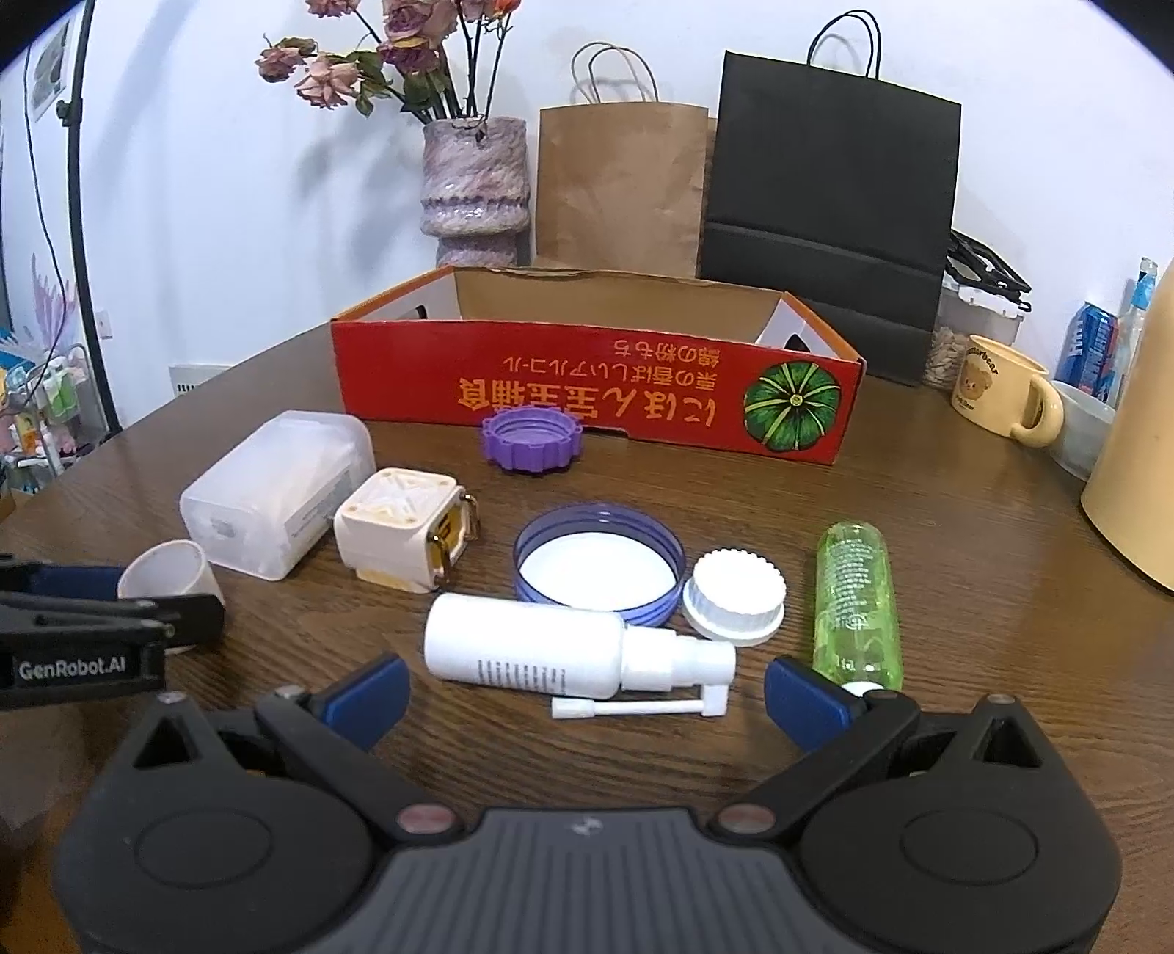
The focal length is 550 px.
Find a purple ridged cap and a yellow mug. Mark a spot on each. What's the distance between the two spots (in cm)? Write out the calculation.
Purple ridged cap: at (527, 439), depth ≈ 28.5 cm
Yellow mug: at (1004, 392), depth ≈ 39.6 cm
Offset across the image ≈ 43.6 cm
Depth offset = 39.6 - 28.5 = 11.1 cm
Total distance = sqrt(offset across the image^2 + depth offset^2) = sqrt(43.6^2 + 11.1^2) = 45.0 cm
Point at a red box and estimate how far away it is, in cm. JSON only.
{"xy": [690, 362], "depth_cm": 29.5}
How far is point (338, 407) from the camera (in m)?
0.367
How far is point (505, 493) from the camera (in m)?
0.277
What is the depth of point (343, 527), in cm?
20.1
